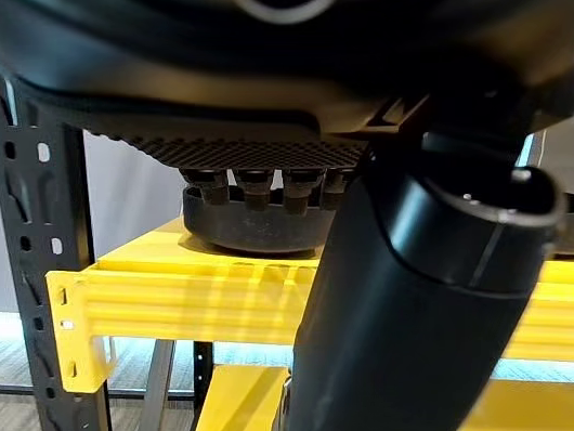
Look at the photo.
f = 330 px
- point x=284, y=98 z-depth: 6 centimeters
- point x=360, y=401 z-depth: 6 centimeters
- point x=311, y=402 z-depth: 7 centimeters
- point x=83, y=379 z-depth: 25 centimeters
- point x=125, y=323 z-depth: 24 centimeters
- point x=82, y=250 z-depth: 24 centimeters
